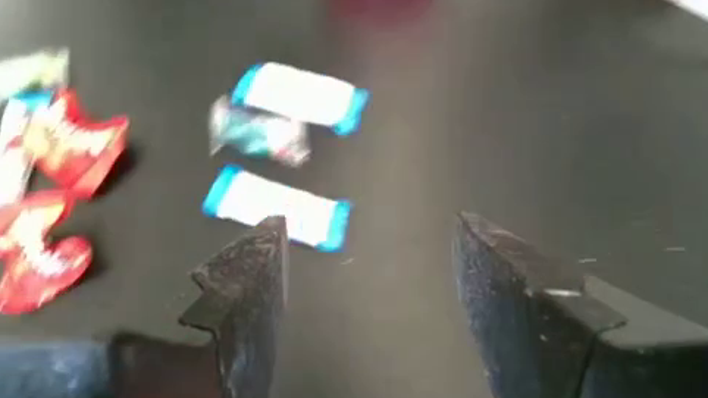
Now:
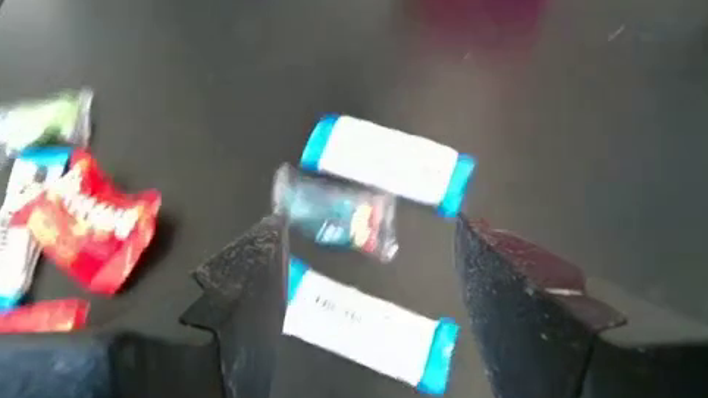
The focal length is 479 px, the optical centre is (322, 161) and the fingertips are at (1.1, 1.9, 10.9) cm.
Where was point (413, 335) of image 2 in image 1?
[317, 212]
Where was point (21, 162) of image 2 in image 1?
[13, 102]
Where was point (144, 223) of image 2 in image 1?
[114, 143]
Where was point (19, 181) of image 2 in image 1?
[12, 116]
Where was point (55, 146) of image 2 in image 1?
[40, 91]
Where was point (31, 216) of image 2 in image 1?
[24, 140]
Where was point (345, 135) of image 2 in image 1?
[266, 80]
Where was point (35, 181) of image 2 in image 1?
[26, 115]
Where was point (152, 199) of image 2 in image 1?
[120, 123]
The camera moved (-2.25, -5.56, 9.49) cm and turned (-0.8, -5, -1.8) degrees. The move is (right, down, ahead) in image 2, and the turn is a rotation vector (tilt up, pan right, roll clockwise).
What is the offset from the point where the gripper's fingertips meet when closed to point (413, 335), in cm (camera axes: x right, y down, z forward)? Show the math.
Same point in image 1: (317, 212)
Lens distortion: small
With the camera's turn undone = (317, 212) rotated by (0.8, 5, 1.8) degrees = (357, 206)
Parallax in y = 206 - 335 = -129 px
Pixels from centre = 206 - 161 = 45 px
Depth = (focal length × move down - pixels from centre × move ahead) / parallax = (479 × (-5.56) - 45 × 9.49) / (-129) = (-2663.24 - 427.05) / (-129) = -3090.29 / (-129) = 24.0 cm
Right of the camera = (x - centre x) × depth / focal length = (413 - 322) × 24.0 / 479 = 4.6 cm
Down from the camera = (y - centre y) × depth / focal length = (335 - 161) × 24.0 / 479 = 8.7 cm
From the fingertips = (right, down, depth) - fingertips = (4.6, 8.7, 24.0) - (1.1, 1.9, 10.9) = (3.5, 6.8, 13.1) cm
If I closed now, would that point be between the fingertips? no
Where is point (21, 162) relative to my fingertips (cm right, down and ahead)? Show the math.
Same point in image 1: (13, 102)
Lens distortion: small
With the camera's turn undone = (13, 102) rotated by (0.8, 5, 1.8) degrees = (71, 90)
Parallax in y = 90 - 162 = -72 px
Pixels from centre = 90 - 161 = -71 px
Depth = (focal length × move down - pixels from centre × move ahead) / parallax = (479 × (-5.56) - (-71) × 9.49) / (-72) = (-2663.24 - (-673.79)) / (-72) = -1989.45 / (-72) = 27.6 cm
Right of the camera ≈ -17.6 cm
Down from the camera ≈ 0.0 cm
From the fingertips = (right, down, depth) - fingertips = (-17.6, 0.0, 27.6) - (1.1, 1.9, 10.9) = (-18.7, -1.9, 16.7) cm
If I closed now, would that point be between the fingertips? no
